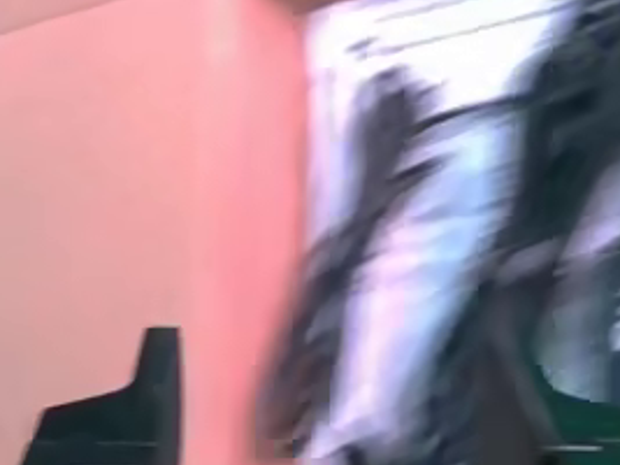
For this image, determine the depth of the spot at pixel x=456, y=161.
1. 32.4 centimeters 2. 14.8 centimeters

1

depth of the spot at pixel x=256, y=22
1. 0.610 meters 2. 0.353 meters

2

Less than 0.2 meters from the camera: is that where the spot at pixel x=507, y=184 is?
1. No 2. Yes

1

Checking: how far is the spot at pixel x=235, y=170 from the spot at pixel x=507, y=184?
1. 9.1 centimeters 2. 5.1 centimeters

1

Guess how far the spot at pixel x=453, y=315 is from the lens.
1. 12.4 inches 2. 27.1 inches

1

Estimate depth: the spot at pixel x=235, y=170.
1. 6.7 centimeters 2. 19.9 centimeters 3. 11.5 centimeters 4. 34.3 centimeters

4

